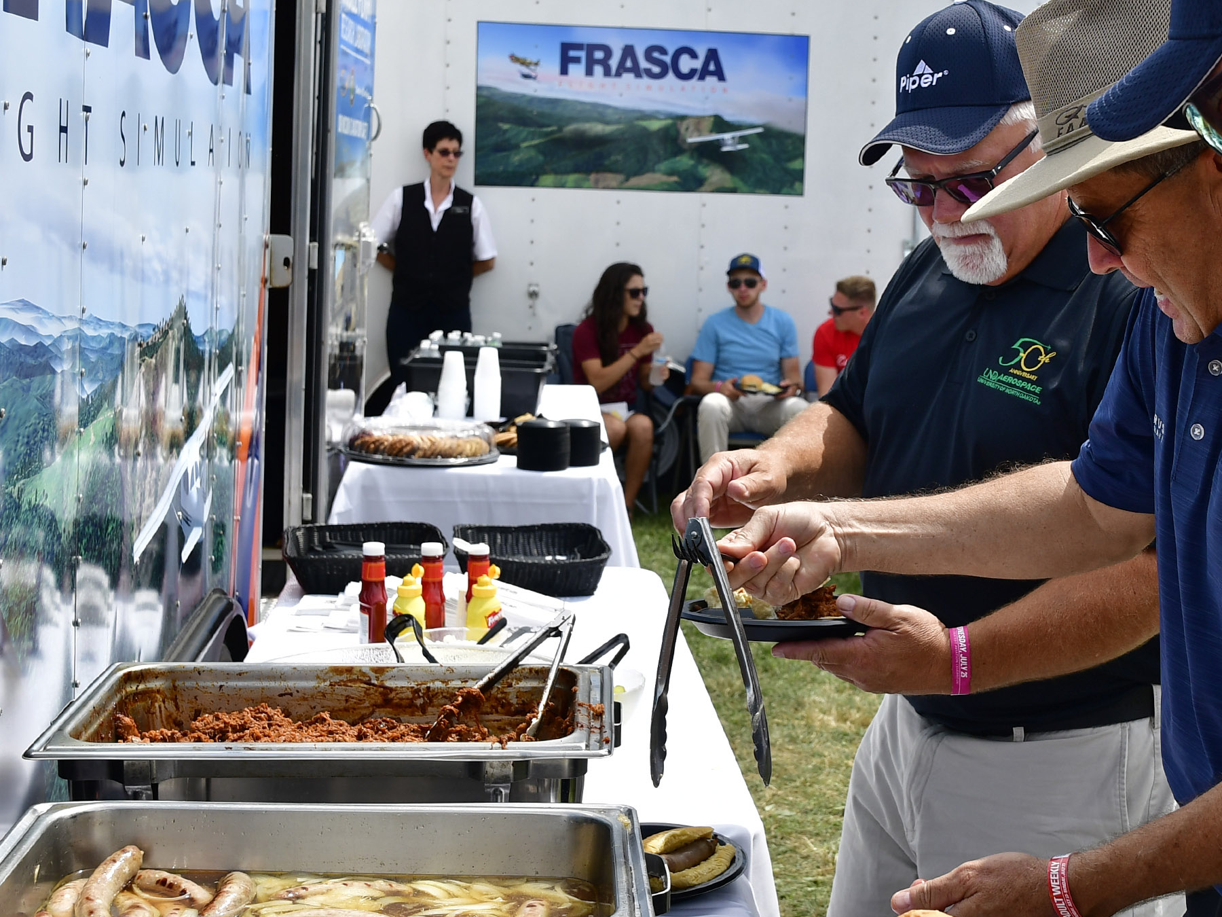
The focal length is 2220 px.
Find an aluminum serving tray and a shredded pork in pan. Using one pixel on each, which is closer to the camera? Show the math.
Aluminum serving tray: at (326, 852), depth ≈ 171.4 cm
Shredded pork in pan: at (338, 731), depth ≈ 190.8 cm
Depths: 171.4 < 190.8
Answer: aluminum serving tray
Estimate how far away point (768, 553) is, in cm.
205.4
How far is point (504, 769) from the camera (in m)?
1.788
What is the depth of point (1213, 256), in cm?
167.6
